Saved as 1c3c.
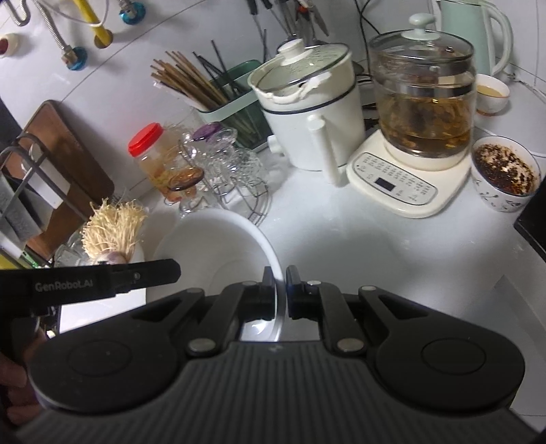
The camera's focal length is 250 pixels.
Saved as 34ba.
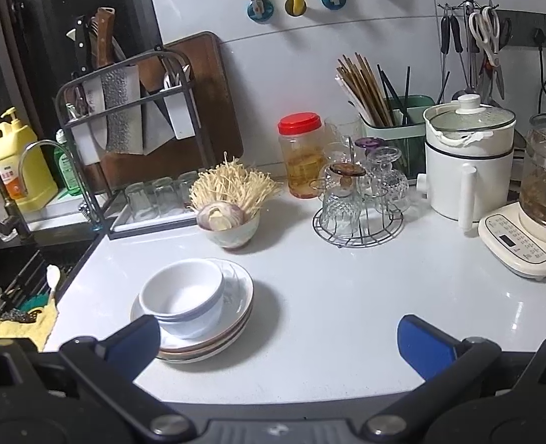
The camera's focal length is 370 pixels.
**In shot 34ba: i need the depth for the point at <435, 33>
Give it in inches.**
Somewhere near 27in.

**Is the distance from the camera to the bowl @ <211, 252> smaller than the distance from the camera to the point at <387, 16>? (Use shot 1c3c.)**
yes

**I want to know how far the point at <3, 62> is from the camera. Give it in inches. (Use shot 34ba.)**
Roughly 34in.

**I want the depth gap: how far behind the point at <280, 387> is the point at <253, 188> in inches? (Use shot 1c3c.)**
About 16in further away.

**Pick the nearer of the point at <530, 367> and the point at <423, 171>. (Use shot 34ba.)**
It looks like the point at <530, 367> is nearer.

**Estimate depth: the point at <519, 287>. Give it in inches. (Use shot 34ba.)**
Roughly 18in.

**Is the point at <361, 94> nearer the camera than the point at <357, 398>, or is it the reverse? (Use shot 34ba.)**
It's the point at <357, 398>.

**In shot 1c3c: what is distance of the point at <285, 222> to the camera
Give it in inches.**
It's roughly 16in from the lens.

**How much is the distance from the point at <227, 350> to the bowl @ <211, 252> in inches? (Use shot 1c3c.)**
My estimate is 5in.

